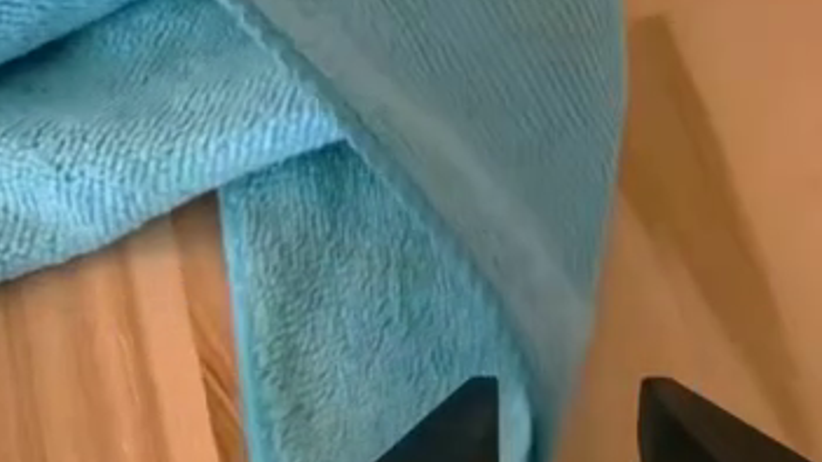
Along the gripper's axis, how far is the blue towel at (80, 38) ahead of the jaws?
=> Approximately 2.6 inches
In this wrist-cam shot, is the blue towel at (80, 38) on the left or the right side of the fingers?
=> Left
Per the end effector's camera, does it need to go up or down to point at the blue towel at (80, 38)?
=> Up
